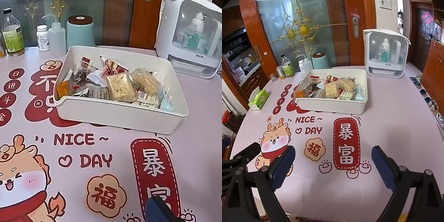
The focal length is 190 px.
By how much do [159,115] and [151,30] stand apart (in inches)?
19.96

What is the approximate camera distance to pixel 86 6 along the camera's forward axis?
0.685 meters

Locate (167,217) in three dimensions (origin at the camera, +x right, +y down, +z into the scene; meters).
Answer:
(0.033, 0.053, 0.085)

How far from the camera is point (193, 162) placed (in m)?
0.432

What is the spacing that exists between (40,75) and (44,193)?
0.393m

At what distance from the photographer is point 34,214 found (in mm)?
290

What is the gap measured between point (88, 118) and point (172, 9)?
1.557 feet

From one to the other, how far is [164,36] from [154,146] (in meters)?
0.429

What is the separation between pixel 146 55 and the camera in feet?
1.888

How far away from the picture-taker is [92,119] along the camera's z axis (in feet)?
1.472

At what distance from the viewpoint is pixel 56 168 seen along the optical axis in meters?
0.366

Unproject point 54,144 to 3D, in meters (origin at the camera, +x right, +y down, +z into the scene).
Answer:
(-0.126, 0.074, 0.406)

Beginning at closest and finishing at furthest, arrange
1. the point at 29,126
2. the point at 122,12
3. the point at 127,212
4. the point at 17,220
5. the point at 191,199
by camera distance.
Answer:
the point at 17,220, the point at 127,212, the point at 191,199, the point at 29,126, the point at 122,12

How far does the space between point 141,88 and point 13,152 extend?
35.5cm

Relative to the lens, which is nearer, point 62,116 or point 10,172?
point 10,172

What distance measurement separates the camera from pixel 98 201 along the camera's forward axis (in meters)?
0.331

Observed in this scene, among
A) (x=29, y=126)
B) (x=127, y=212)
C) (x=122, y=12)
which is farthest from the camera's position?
(x=122, y=12)

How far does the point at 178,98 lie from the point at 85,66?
0.265 m

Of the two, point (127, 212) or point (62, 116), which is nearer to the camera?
point (127, 212)

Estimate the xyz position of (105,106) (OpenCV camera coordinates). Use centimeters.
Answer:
(-1.1, -1.0, 40.8)

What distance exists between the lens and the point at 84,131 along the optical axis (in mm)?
444

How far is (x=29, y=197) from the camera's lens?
0.310 m

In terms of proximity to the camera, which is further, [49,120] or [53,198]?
[49,120]
